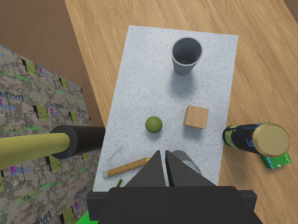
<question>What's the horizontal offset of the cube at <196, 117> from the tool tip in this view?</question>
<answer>9.3 centimetres right</answer>
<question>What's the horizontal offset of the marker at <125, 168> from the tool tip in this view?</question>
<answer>7.2 centimetres left</answer>
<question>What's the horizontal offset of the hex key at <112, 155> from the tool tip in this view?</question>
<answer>10.9 centimetres left</answer>
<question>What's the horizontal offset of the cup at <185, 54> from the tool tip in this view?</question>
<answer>8.1 centimetres right</answer>
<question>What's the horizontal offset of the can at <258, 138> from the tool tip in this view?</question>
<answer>15.5 centimetres right</answer>
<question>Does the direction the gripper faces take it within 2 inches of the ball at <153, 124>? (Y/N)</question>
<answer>Y</answer>
